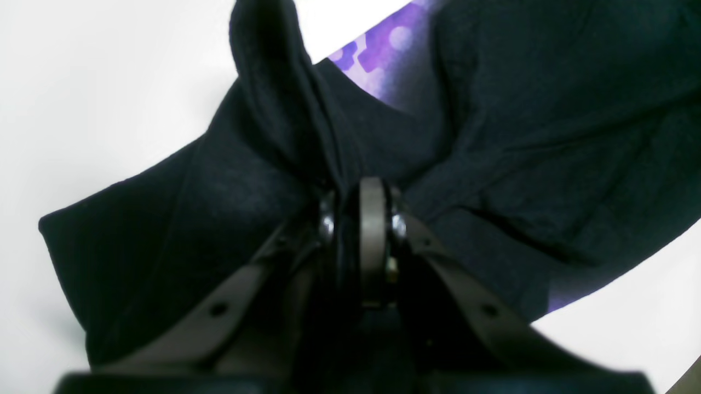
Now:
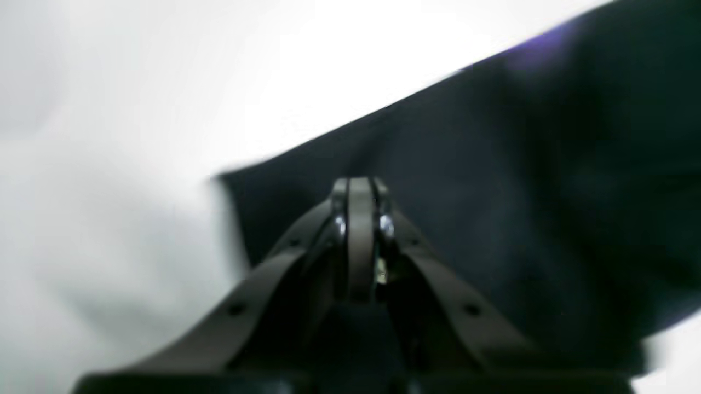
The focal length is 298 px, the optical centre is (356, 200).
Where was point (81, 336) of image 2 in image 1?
out of view
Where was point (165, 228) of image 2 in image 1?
[13, 290]
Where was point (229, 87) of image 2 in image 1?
[56, 118]
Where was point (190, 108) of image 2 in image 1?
[17, 148]
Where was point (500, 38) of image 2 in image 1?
[344, 25]
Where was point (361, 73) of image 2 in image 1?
[201, 82]
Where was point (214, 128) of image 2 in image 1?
[47, 167]
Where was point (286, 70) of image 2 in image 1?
[118, 90]
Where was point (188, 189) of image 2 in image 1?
[30, 241]
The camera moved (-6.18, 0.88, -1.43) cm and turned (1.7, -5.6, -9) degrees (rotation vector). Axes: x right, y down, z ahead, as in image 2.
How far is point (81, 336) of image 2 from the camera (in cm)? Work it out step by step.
Same point in image 1: out of view, so can't triangulate
Depth: about 21.4 cm
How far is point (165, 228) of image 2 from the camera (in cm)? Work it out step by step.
Same point in image 1: (13, 290)
Lens distortion: too large to triangulate
Depth: about 20.6 cm
